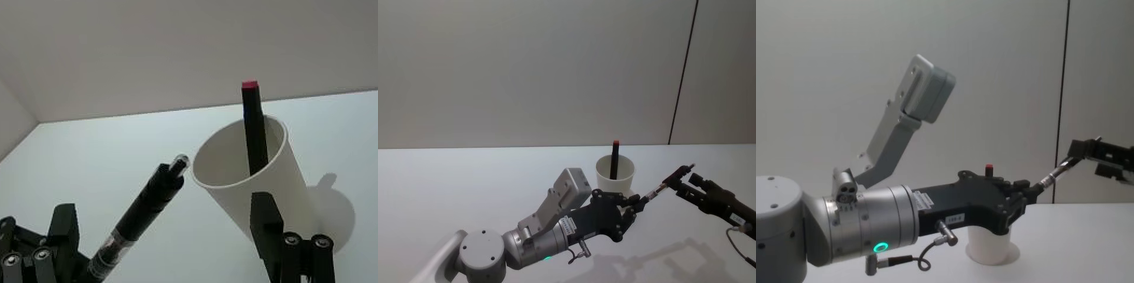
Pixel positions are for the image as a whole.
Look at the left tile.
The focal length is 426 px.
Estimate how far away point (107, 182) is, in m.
0.666
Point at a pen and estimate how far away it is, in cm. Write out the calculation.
Position in the image: (138, 217)
Edge pixels: (124, 214), (145, 229)
Size in the image = sqrt((145 - 124)^2 + (229 - 214)^2) = 26 px
Real size: about 1.1 cm
Distance from the camera = focal length * real size / size in the image = 426 * 1.1 / 26 = 18.0 cm
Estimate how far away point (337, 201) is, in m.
0.413
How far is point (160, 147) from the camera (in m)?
0.661
